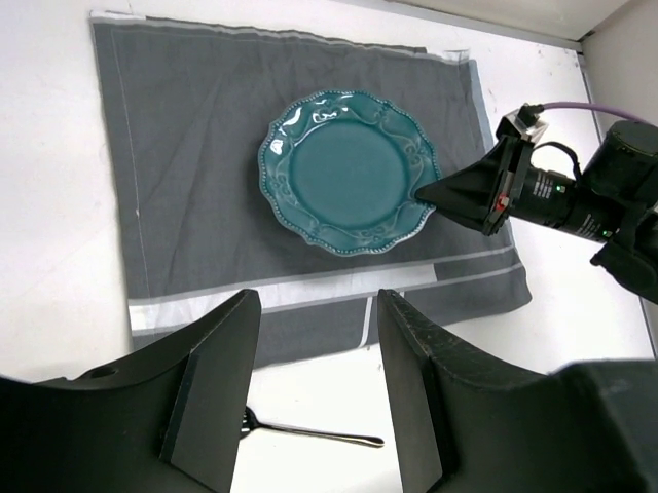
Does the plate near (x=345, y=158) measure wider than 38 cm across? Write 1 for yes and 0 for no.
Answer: 0
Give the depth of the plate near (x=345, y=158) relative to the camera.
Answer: About 476 mm
